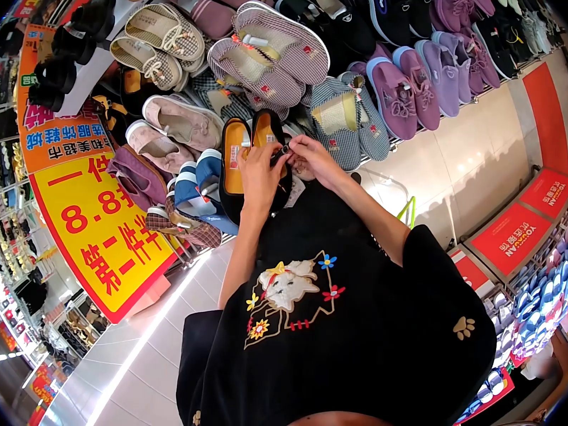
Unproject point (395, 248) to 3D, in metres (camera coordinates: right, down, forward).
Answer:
(0.221, 0.070, 0.392)

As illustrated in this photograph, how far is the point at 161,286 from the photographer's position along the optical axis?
58.8 cm

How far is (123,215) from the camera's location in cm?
57.2

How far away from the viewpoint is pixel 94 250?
0.41 metres

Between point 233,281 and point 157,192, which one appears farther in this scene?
point 157,192

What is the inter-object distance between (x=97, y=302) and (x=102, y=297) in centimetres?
2.4

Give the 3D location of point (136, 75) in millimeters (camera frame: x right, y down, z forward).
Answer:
(-450, -418, 455)

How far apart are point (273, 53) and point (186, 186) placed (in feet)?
1.17

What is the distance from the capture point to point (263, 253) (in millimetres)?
452

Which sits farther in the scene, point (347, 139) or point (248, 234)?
point (347, 139)

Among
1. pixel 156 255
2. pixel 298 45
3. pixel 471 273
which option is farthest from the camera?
pixel 471 273

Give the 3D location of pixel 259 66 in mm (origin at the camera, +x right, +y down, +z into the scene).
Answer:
(-51, -312, 390)

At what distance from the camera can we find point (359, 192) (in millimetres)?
414

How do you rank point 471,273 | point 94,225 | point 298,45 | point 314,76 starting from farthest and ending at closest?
point 471,273 → point 94,225 → point 314,76 → point 298,45

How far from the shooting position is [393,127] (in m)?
0.48

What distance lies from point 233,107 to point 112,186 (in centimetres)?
48.5

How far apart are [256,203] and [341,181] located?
16.9 centimetres

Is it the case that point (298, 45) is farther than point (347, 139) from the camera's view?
No

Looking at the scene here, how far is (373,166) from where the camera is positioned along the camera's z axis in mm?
1427

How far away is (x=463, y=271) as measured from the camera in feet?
3.83

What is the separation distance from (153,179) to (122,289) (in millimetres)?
328

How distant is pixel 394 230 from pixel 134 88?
78.0cm

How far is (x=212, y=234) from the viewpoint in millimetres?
653
